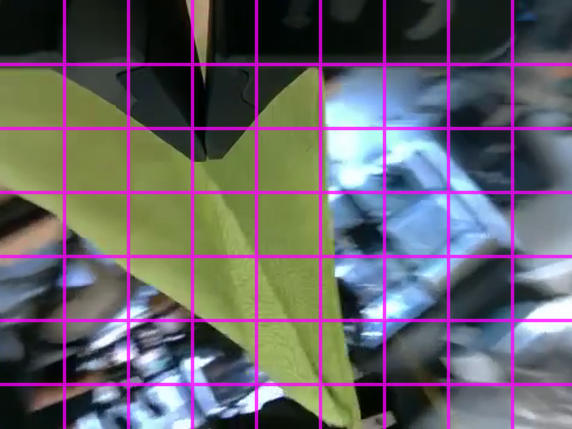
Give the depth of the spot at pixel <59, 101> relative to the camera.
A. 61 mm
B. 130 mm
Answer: B
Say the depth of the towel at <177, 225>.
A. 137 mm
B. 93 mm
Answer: A
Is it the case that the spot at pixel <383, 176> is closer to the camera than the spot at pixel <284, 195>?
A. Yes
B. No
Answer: B
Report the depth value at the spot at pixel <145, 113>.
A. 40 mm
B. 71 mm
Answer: B
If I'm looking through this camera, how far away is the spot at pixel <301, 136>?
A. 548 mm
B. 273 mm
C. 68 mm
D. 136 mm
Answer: D
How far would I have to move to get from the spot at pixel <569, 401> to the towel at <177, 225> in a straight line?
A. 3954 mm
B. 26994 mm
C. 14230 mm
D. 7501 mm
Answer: A
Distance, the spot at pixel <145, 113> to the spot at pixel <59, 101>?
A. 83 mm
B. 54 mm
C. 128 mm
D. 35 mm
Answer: A
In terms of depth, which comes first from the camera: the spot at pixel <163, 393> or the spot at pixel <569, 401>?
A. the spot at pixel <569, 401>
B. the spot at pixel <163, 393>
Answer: B
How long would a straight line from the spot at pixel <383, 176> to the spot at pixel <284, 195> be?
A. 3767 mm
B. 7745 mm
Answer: A
